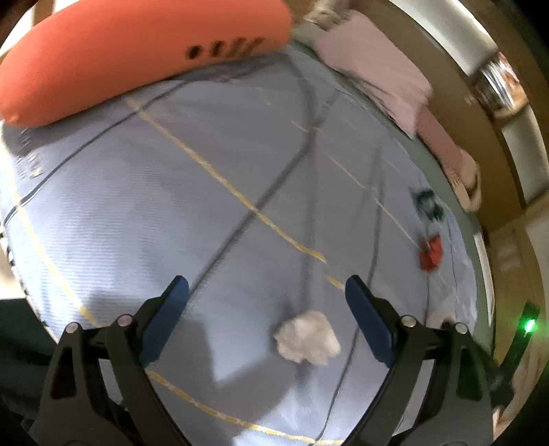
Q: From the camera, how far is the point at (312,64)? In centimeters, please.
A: 44.4 centimeters
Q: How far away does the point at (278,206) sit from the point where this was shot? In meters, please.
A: 0.195 meters
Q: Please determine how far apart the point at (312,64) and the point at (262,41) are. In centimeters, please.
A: 29.3 centimeters
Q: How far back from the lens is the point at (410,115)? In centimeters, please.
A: 57.4 centimeters
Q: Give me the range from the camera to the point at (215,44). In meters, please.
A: 0.178 meters
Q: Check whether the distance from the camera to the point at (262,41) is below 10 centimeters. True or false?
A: False
